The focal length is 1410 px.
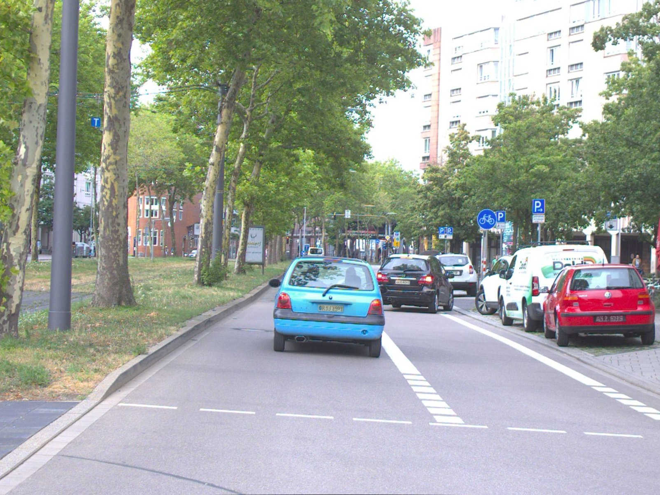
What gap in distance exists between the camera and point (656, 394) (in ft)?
57.9

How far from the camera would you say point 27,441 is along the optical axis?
1050cm

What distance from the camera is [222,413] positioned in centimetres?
1291

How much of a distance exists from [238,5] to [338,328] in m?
22.5

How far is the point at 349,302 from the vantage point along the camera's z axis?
19.4 m

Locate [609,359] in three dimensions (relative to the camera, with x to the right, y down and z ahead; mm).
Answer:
(4366, 1745, 22125)

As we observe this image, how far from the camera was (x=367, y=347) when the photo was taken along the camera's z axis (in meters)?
20.0

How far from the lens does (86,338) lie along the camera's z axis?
61.2 ft

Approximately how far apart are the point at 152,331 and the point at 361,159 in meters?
56.5

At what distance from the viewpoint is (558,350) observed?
24610mm

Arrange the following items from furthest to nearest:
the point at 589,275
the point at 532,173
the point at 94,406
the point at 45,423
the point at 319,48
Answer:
the point at 532,173, the point at 319,48, the point at 589,275, the point at 94,406, the point at 45,423

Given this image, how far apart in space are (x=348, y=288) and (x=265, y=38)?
25.2m

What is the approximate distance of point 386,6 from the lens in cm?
4128

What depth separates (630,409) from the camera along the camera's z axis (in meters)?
15.6

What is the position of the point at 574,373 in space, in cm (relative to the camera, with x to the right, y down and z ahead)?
(343, 175, 1983)

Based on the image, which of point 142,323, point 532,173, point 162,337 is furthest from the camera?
point 532,173

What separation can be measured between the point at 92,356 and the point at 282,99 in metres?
40.6

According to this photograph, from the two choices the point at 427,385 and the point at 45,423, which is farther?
the point at 427,385

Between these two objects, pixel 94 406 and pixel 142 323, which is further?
pixel 142 323

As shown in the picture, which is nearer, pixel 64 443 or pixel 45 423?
pixel 64 443

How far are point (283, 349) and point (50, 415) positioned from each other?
8.86 metres

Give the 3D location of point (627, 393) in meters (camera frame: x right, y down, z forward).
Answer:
(3.66, 1.78, 17.38)

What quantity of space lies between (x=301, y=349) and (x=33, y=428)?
10020mm
